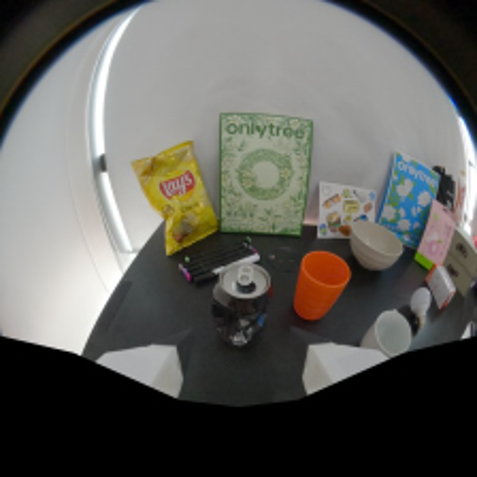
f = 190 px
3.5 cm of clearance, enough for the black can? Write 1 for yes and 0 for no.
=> 0
